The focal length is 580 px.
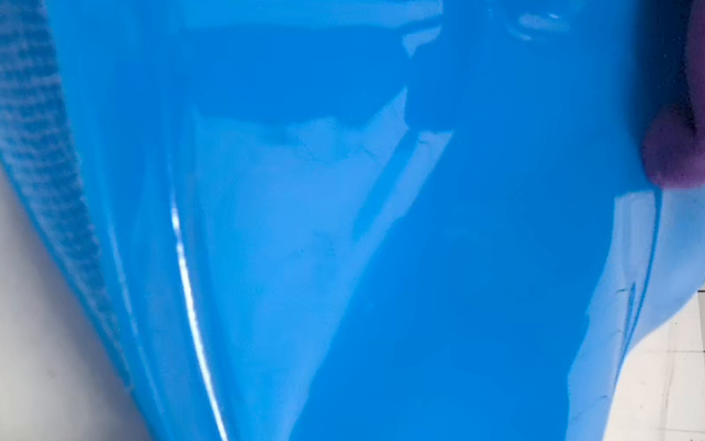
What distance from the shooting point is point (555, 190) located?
0.581 feet

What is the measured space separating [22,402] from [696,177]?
0.708 ft

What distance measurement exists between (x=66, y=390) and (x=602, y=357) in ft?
0.567

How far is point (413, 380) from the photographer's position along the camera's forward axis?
12.5 centimetres

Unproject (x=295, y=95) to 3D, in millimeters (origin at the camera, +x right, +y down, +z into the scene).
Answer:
(-10, -19, 96)

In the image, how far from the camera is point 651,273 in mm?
232

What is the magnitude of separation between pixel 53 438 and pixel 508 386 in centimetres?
11.7

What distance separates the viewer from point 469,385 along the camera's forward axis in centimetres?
14.3

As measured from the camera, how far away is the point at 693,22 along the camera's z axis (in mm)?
202

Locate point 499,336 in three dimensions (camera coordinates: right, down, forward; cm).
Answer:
(3.3, 2.7, 15.4)

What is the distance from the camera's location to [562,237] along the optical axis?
0.590 feet

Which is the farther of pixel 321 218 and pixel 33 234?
pixel 321 218

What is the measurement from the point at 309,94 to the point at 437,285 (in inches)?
2.10

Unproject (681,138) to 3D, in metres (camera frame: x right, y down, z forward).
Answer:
(0.099, -0.023, 0.215)

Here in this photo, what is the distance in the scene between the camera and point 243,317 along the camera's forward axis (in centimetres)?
9.2

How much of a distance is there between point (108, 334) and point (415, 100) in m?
0.076

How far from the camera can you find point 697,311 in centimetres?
64.0

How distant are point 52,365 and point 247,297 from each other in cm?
3.2

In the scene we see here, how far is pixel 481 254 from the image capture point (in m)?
0.147
